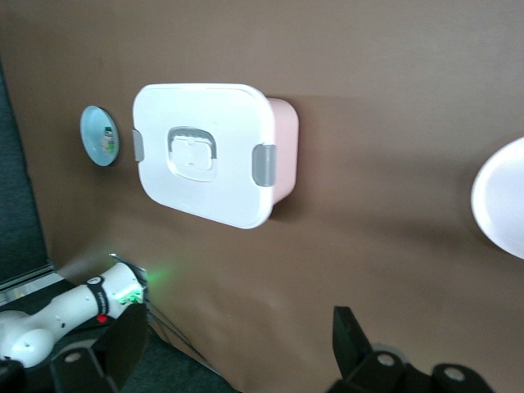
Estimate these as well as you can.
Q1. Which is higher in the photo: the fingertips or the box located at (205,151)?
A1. the box located at (205,151)

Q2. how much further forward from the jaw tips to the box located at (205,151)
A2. roughly 405mm

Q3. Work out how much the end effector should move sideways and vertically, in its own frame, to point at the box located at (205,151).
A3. left 88mm and up 94mm

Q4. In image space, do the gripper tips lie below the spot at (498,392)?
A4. no

